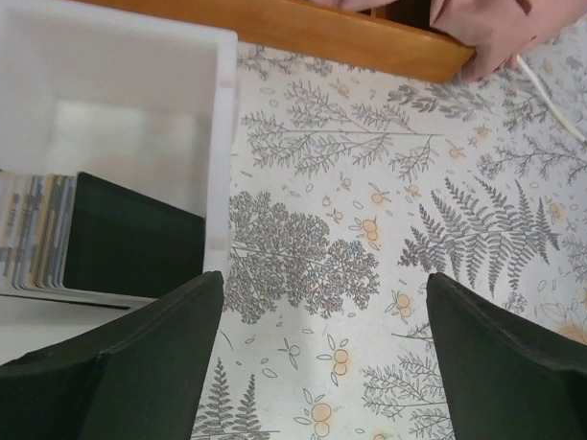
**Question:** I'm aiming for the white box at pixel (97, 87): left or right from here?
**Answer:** left

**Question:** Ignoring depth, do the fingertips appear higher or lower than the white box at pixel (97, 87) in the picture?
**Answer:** lower

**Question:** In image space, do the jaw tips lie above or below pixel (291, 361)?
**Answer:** above

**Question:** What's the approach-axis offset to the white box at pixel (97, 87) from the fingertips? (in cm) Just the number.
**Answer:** 15.8

